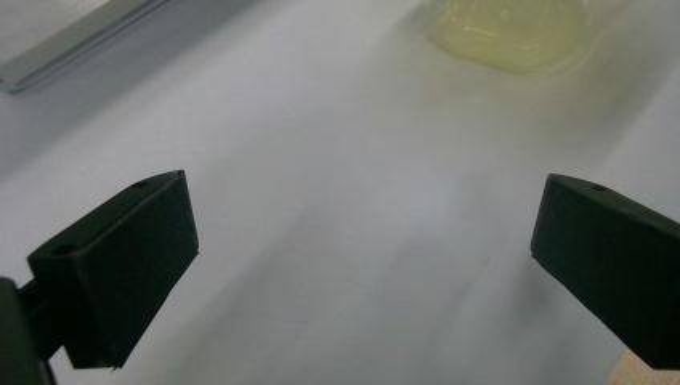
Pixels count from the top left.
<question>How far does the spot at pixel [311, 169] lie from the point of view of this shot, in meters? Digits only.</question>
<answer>0.138</answer>
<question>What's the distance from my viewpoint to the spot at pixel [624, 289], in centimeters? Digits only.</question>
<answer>6.5</answer>
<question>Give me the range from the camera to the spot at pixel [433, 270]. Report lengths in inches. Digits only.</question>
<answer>4.7</answer>
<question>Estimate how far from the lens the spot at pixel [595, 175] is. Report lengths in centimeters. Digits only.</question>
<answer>12.9</answer>
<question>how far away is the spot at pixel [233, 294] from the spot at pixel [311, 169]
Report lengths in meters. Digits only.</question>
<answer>0.054</answer>
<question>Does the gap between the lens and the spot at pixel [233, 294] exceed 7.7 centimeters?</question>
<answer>yes</answer>
